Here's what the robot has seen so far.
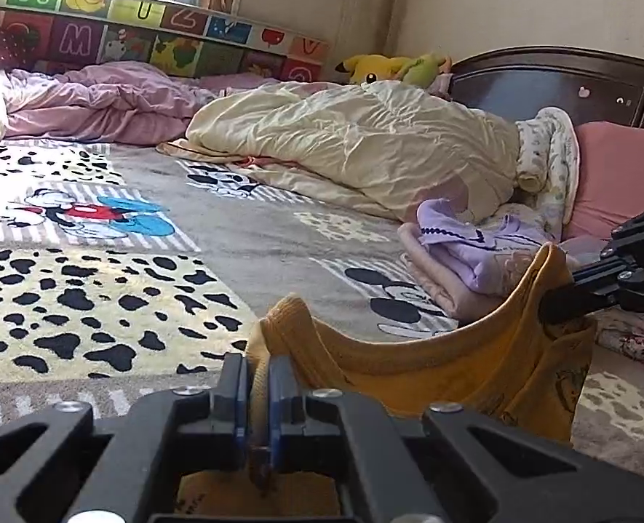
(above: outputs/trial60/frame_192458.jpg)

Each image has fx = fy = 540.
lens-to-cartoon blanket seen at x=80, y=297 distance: 49.2 cm
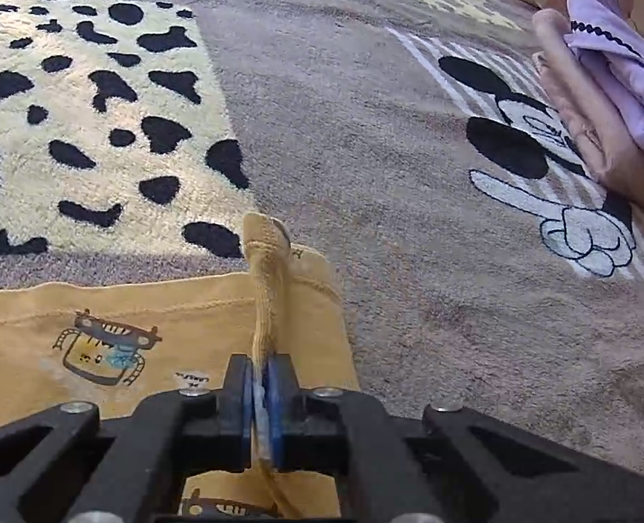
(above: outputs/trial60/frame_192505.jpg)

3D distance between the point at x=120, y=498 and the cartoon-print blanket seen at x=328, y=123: 27.6 cm
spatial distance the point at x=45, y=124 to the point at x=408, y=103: 23.5 cm
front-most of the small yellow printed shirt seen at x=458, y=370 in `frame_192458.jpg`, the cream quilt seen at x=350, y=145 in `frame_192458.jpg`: the small yellow printed shirt
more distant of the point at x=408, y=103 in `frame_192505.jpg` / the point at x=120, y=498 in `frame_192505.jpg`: the point at x=408, y=103 in `frame_192505.jpg`
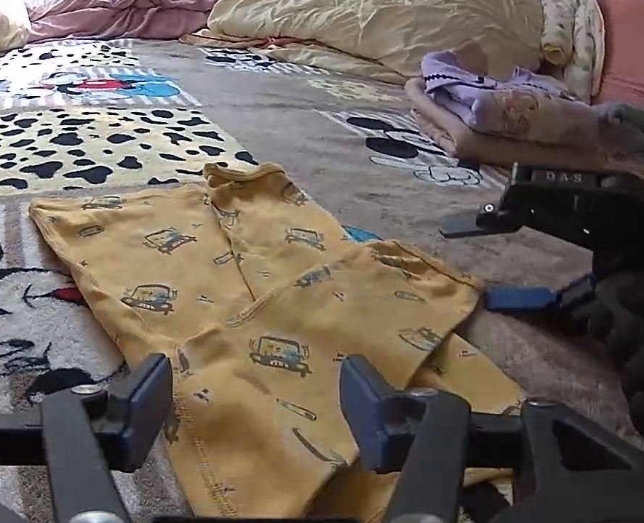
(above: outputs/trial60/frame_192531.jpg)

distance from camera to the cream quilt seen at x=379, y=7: 109.4 cm
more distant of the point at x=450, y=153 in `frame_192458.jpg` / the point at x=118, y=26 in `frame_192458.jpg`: the point at x=118, y=26 in `frame_192458.jpg`
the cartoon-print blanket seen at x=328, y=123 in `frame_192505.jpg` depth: 31.4 cm
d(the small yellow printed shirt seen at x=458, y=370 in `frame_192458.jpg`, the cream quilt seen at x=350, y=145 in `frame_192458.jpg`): 98.1 cm
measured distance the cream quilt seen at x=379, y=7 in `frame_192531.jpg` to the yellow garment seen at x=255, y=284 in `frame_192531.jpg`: 96.7 cm
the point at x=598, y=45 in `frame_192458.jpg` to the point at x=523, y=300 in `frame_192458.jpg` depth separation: 116.9 cm
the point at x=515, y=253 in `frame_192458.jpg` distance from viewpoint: 69.6 cm
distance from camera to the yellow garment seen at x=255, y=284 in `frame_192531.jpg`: 32.9 cm
